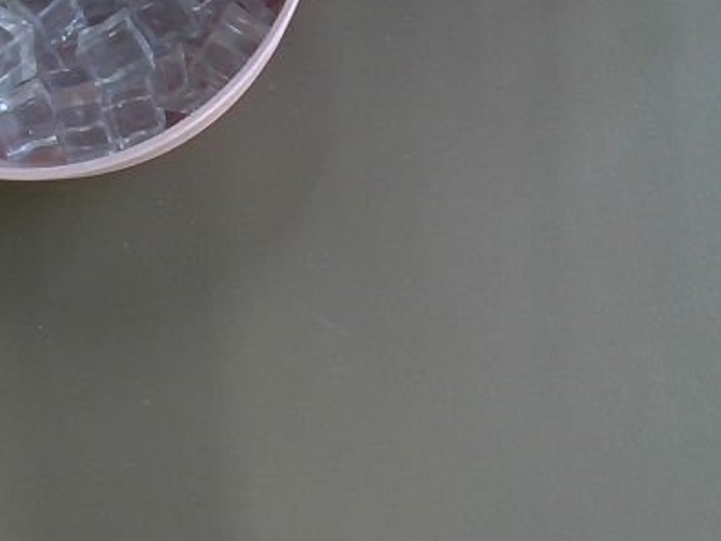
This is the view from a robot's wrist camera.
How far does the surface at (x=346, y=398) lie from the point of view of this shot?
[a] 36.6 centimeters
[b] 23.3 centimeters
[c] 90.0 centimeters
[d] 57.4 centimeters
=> [a]
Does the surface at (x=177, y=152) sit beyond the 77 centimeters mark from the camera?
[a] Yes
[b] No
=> [b]
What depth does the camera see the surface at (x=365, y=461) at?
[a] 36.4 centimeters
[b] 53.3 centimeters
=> [a]
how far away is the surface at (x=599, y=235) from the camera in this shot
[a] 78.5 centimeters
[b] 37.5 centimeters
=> [b]
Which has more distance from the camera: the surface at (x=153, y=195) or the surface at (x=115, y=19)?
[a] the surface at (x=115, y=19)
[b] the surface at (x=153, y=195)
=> [b]
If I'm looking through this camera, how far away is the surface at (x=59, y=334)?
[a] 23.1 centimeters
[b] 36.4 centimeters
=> [b]
